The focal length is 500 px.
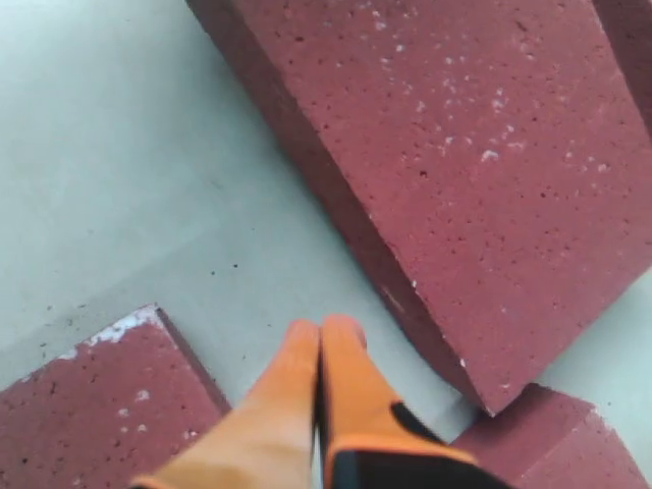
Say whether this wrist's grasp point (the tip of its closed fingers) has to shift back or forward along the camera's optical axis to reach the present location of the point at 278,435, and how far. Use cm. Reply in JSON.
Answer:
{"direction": "back", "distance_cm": 5.0}

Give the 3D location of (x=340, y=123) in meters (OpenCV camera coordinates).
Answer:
(0.006, -0.035, 0.175)

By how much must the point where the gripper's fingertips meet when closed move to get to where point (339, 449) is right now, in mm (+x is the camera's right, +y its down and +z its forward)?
(3, -2, -53)

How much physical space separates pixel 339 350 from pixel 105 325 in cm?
14.0

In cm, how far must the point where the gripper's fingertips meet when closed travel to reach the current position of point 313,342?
2.1

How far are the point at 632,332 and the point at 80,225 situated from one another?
266mm

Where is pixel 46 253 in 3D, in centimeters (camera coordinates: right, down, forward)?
(-11.0, 1.1, 20.0)

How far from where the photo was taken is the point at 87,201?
20.5 centimetres

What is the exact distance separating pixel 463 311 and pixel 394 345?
53 millimetres

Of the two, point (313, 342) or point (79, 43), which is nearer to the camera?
point (313, 342)

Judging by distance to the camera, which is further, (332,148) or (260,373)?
(260,373)

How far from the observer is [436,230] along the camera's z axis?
18.5 centimetres

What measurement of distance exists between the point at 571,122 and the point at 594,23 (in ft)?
0.141

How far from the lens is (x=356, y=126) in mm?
177

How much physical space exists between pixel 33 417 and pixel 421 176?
147 mm

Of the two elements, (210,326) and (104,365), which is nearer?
(104,365)

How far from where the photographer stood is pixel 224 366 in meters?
0.212

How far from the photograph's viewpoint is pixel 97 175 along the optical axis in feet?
0.679

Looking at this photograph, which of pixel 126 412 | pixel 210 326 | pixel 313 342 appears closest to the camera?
pixel 313 342

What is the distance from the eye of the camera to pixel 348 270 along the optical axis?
0.746 feet

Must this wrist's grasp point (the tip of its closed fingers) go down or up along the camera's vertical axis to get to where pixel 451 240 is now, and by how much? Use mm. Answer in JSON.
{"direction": "up", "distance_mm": 26}

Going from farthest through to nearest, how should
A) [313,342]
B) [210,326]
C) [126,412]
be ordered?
1. [210,326]
2. [126,412]
3. [313,342]

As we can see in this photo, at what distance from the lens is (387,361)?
228mm

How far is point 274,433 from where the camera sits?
7.1 cm

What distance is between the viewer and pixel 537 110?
7.80 inches

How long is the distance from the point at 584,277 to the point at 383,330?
85 mm

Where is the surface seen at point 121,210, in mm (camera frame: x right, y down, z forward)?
(-83, -6, 208)
